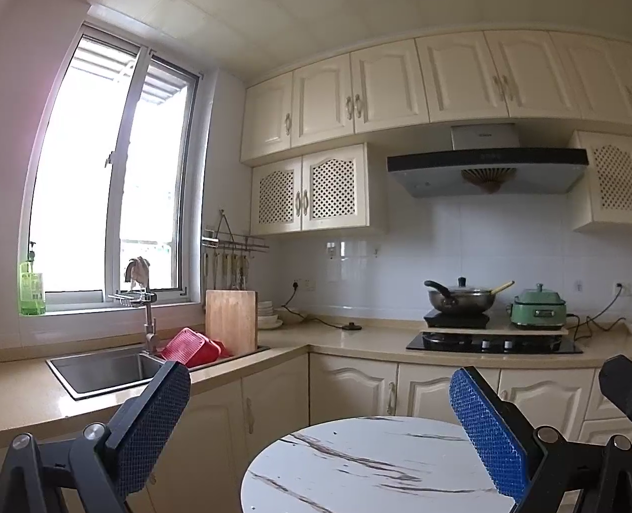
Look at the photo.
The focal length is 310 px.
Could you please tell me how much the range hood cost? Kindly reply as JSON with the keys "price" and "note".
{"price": null, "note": "The price can't be told from the photo."}
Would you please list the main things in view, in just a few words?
Cabinets, window, sink, stove, pan, green pot, range hood, table
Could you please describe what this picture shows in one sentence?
It shows a kitchen with cream cabinets, a sink beneath a window, a stove with cookware under a range hood, and a marble-patterned table between two blue-padded gripper fingers.
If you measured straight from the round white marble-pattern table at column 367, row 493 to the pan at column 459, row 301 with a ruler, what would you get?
0.905 metres.
